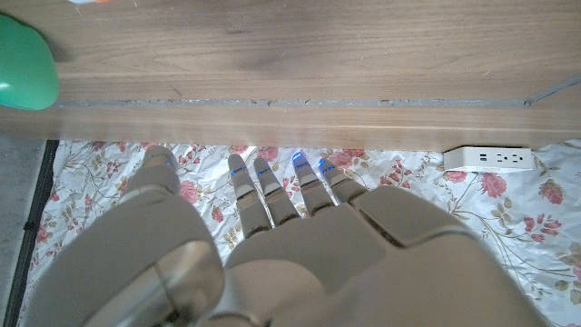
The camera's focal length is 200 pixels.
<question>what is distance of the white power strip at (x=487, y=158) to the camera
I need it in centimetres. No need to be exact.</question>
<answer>45 centimetres.</answer>
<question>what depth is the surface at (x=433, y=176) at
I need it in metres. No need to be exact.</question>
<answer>0.52 metres.</answer>
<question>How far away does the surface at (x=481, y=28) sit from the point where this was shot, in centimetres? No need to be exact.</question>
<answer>17 centimetres.</answer>
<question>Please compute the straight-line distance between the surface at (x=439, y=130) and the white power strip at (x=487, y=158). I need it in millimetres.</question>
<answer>177 millimetres.</answer>
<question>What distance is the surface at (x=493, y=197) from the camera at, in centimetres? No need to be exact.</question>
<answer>49 centimetres.</answer>
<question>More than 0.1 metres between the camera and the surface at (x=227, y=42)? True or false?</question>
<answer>True.</answer>
